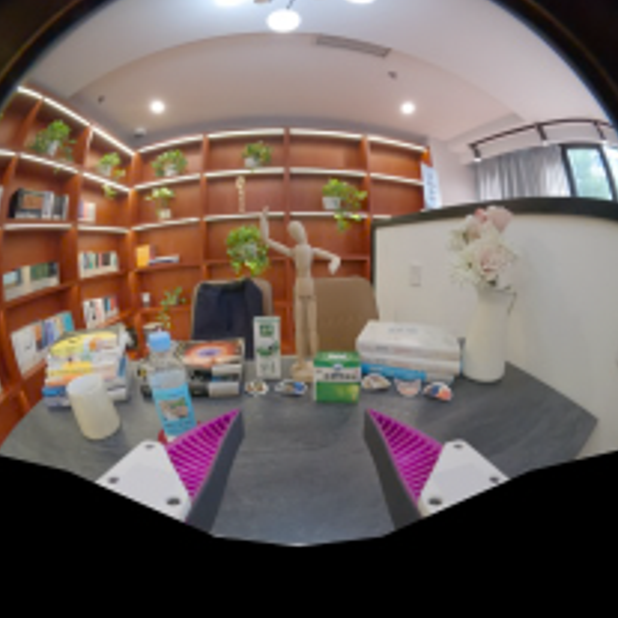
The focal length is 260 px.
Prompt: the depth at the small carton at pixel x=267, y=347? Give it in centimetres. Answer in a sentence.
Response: The camera is 53.0 centimetres from the small carton at pixel x=267, y=347.

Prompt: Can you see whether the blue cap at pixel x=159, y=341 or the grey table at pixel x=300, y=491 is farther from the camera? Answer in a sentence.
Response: The blue cap is farther.

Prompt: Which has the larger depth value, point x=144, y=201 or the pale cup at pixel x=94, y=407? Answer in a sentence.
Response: That would be point x=144, y=201.

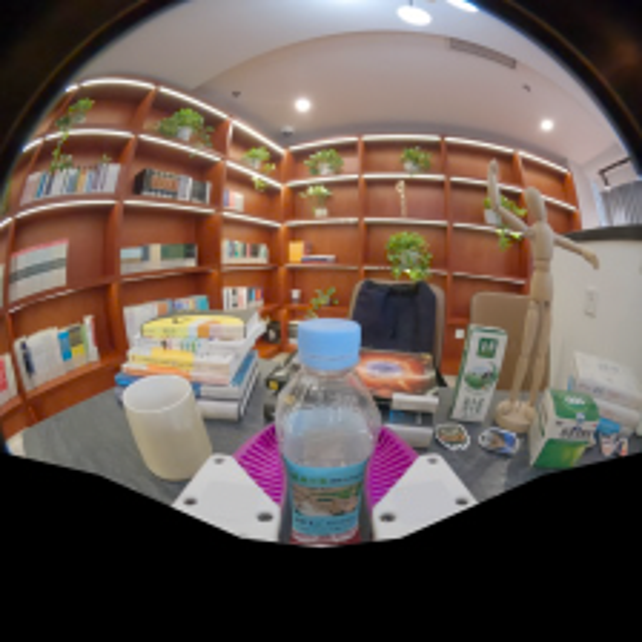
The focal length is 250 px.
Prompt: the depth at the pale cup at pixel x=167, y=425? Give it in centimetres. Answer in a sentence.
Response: The camera is 17.3 centimetres from the pale cup at pixel x=167, y=425.

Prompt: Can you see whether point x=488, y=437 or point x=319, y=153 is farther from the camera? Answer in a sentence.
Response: Point x=319, y=153 is farther.

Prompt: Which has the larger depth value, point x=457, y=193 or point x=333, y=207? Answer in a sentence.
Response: That would be point x=333, y=207.

